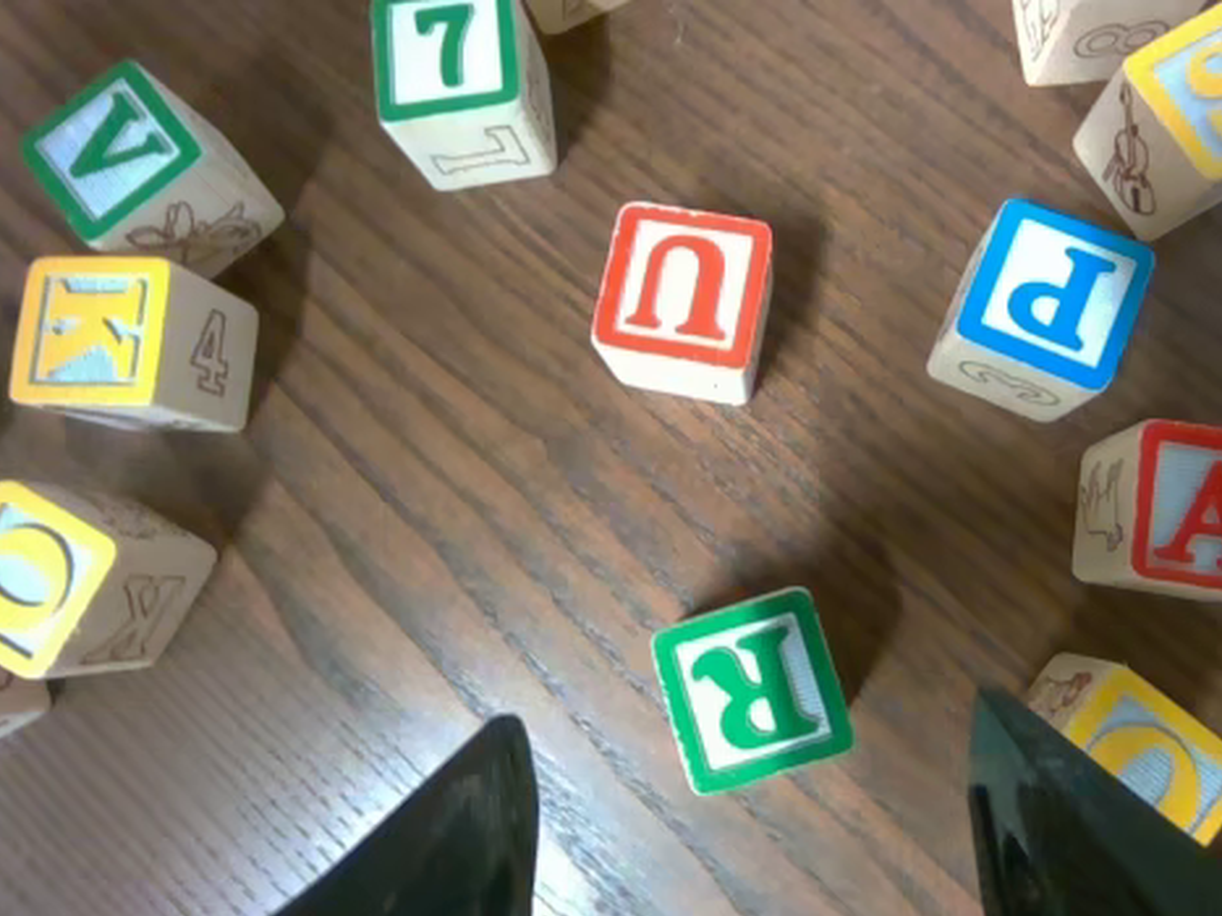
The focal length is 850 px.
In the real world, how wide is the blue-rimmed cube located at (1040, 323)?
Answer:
31 millimetres
